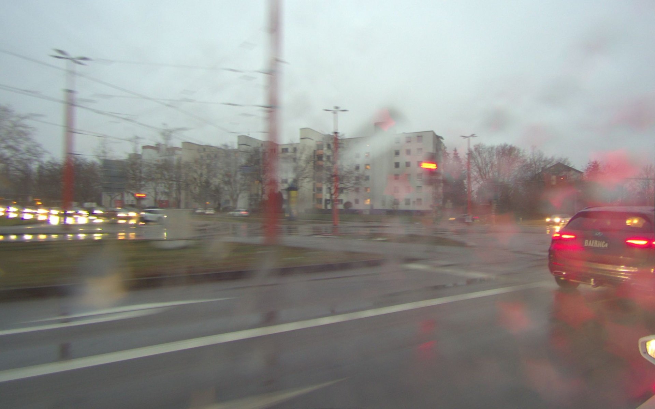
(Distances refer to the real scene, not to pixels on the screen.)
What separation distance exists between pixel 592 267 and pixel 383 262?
471cm

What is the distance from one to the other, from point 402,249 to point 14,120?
7783 centimetres

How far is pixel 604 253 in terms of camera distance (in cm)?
505

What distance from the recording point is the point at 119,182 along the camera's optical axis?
35.2 m

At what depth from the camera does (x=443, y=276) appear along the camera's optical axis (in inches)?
299

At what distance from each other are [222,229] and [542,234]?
238 ft

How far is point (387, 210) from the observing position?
246 feet

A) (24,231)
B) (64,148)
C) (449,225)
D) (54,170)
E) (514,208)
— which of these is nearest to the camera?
(449,225)

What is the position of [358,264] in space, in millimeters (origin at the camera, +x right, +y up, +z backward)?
(723, -1409, -8604)

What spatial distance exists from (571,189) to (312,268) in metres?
5.15

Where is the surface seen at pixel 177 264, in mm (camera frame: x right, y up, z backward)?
(-3288, -1203, -7258)

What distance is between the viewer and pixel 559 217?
218 inches

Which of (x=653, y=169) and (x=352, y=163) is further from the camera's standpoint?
(x=352, y=163)

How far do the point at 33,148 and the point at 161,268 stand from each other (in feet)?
262

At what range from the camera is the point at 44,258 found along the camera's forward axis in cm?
824

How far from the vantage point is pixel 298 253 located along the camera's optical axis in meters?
9.77

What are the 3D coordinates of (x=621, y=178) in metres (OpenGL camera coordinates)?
(4.28, 0.40, -4.93)

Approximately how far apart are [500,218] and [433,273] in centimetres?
6047

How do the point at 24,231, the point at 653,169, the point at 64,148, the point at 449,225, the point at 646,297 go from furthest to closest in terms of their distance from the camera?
the point at 653,169 → the point at 64,148 → the point at 24,231 → the point at 449,225 → the point at 646,297

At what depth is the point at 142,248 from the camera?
11.2 m

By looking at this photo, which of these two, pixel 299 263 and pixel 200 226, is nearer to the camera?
pixel 299 263

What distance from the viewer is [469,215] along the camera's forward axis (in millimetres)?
49066

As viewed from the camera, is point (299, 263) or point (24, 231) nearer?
point (299, 263)
